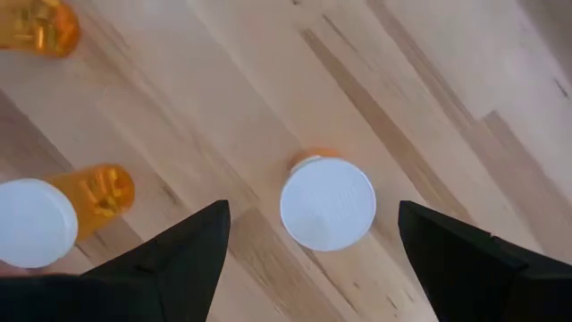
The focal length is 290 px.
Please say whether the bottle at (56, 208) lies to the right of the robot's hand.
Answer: No
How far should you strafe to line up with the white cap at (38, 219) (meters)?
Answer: Something like 0.133 meters to the left.
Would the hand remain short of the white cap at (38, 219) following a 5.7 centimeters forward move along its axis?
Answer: No
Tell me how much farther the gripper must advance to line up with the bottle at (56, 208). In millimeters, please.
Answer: 26 millimeters more.
